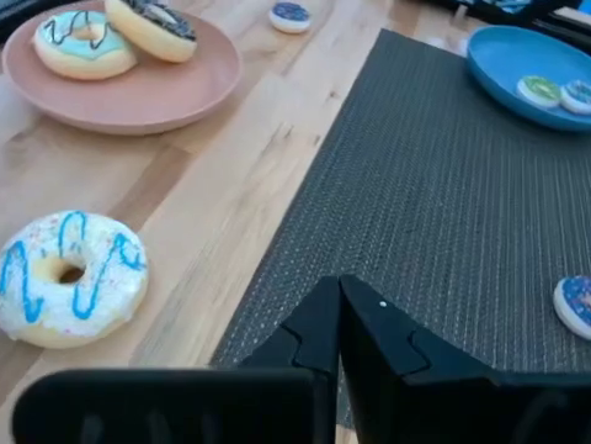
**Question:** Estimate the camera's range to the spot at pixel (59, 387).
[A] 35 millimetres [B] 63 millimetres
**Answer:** A

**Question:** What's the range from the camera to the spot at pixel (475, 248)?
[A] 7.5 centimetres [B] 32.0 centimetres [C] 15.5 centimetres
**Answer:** B

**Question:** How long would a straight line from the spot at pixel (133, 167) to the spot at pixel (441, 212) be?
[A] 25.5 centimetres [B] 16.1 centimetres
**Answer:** A

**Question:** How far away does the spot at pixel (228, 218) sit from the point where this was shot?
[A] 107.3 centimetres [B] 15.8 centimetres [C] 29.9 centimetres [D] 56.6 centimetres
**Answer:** C

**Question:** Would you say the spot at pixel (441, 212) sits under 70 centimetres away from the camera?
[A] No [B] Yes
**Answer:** B

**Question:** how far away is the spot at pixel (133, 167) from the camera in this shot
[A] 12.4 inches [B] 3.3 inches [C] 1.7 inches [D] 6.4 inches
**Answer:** A

